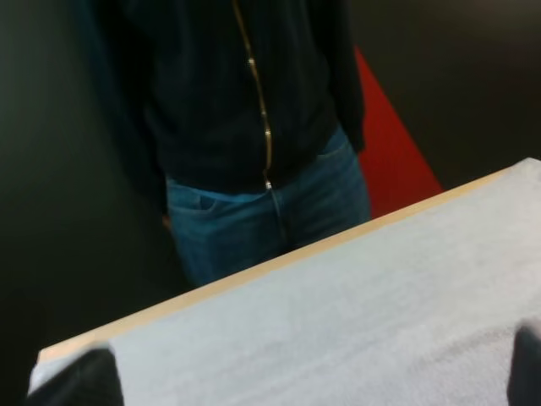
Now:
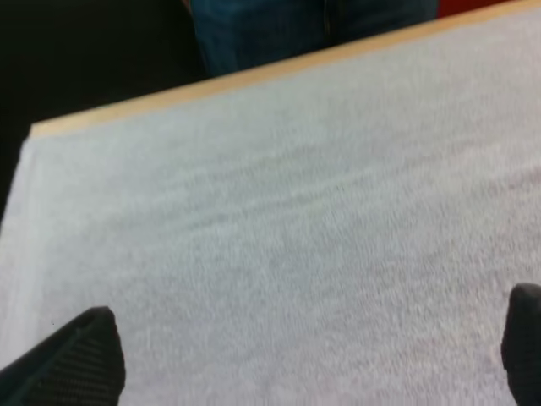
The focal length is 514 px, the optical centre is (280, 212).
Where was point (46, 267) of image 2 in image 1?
out of view
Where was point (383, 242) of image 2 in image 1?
out of view
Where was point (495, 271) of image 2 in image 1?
out of view
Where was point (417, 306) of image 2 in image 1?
out of view
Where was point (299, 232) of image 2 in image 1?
out of view
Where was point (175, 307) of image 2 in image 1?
out of view
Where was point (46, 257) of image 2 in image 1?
out of view
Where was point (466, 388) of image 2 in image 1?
out of view
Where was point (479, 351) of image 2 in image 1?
out of view
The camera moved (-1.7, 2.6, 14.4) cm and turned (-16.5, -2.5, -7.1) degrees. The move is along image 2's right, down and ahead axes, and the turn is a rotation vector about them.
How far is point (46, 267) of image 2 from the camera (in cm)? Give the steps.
Match in image 1: out of view, so can't triangulate
Depth ≈ 37.0 cm
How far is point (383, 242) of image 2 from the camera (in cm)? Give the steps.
Match in image 1: out of view, so can't triangulate
Depth ≈ 33.8 cm
